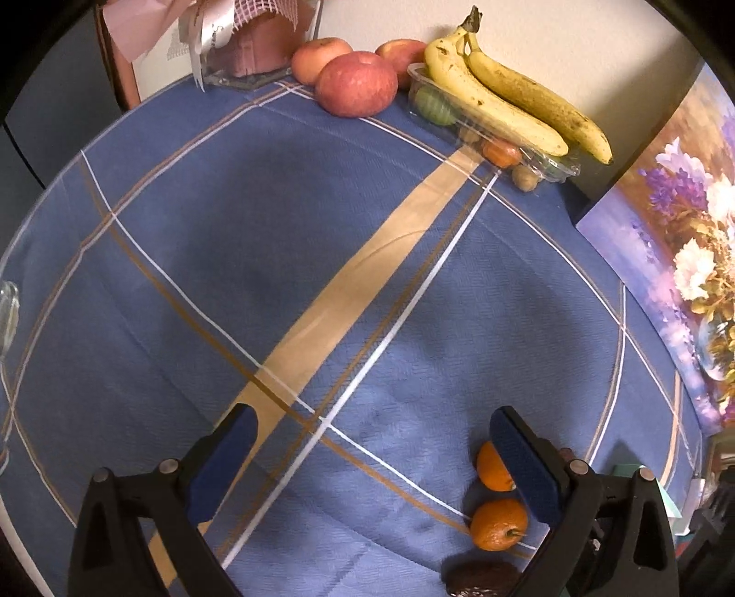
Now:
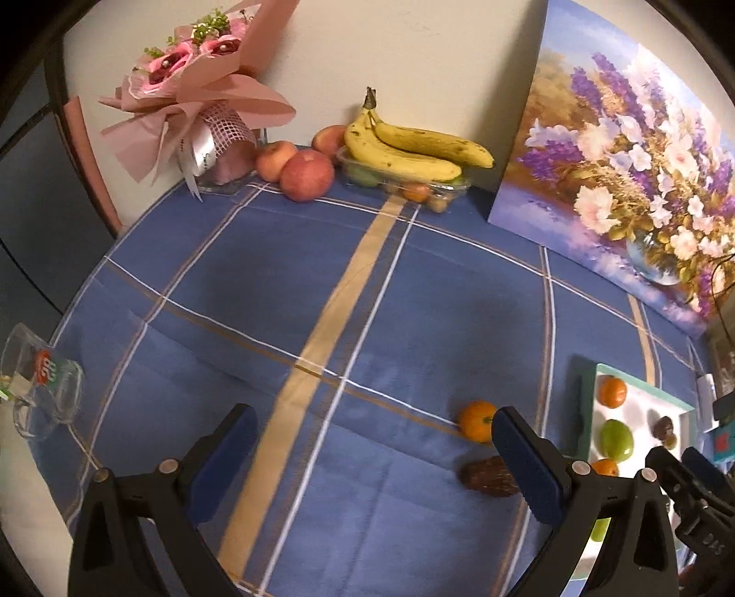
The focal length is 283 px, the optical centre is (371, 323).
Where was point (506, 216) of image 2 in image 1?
[600, 229]
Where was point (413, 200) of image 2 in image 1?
[493, 163]
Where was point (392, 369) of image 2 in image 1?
[405, 425]
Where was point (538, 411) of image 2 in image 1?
hidden
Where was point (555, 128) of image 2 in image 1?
[692, 160]
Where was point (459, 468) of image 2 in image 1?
[448, 569]
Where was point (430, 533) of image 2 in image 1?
out of view
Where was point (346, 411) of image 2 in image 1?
[315, 475]
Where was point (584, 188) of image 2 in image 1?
[693, 242]
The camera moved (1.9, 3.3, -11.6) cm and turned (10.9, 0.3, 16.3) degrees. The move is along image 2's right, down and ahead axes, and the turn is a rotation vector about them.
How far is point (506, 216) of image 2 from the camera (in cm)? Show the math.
Match in image 1: (600, 229)
Lens distortion: too large to triangulate
Depth ≈ 35.7 cm
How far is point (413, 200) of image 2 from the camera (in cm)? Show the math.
Match in image 1: (493, 163)
Lens distortion: too large to triangulate
Depth ≈ 38.0 cm
